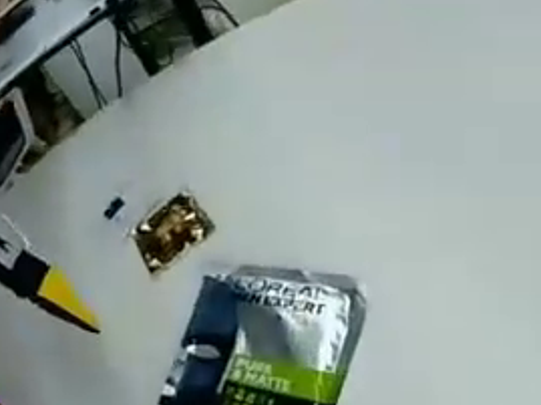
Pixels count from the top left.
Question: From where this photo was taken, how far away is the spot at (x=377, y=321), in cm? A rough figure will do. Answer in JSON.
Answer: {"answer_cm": 24}

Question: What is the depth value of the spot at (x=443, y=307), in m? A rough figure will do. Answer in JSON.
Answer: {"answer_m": 0.23}

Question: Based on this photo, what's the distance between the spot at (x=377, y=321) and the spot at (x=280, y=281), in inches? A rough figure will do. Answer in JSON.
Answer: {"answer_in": 3}

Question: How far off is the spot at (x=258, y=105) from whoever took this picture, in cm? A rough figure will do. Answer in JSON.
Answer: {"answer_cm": 42}

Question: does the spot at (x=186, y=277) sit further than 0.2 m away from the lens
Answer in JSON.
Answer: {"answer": true}

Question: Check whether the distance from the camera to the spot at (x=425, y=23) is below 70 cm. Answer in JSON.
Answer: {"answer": true}

